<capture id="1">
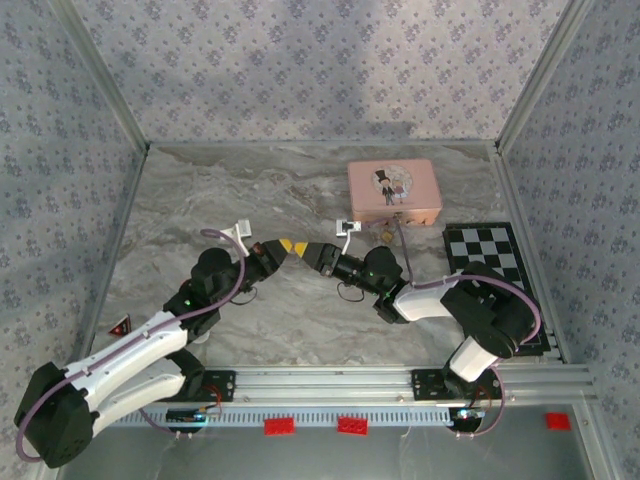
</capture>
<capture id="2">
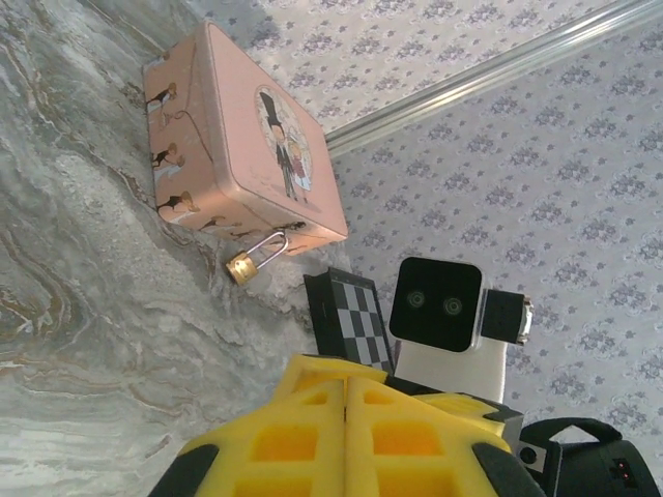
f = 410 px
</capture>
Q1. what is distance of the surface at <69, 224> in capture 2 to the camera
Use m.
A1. 0.281

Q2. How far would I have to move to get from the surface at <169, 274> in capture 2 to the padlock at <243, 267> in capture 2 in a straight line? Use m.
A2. 0.086

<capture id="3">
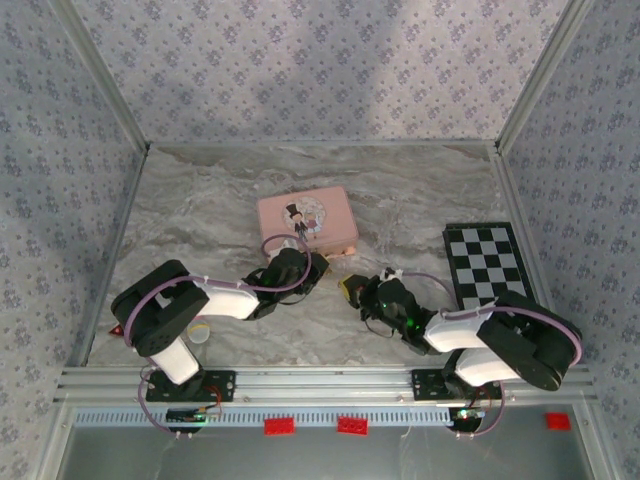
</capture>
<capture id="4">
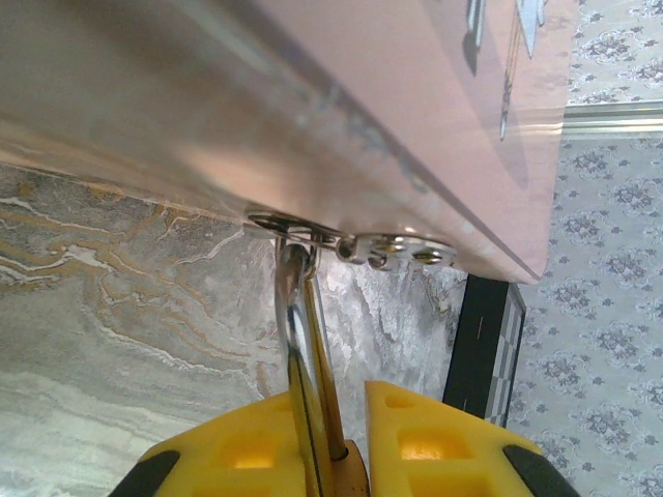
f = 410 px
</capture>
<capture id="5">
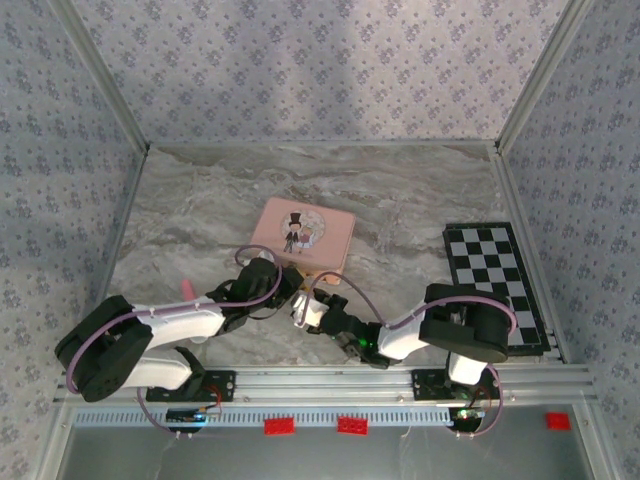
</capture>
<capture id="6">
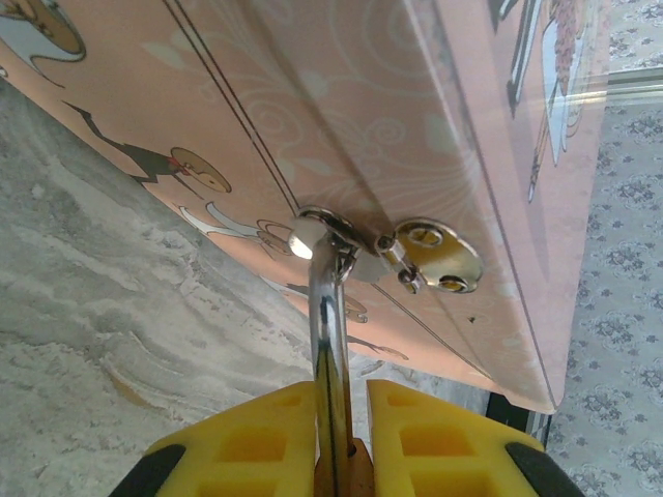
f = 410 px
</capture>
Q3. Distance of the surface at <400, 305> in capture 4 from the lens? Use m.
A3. 0.269

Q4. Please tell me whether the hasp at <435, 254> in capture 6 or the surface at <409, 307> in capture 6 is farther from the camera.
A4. surface at <409, 307> in capture 6

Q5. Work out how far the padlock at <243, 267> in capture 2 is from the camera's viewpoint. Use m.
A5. 0.420

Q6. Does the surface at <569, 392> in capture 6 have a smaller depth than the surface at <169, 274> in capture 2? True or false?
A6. false

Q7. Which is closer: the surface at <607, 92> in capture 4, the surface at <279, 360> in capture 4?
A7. surface at <279, 360> in capture 4

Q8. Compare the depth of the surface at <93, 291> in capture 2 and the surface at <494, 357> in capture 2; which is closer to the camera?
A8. surface at <494, 357> in capture 2

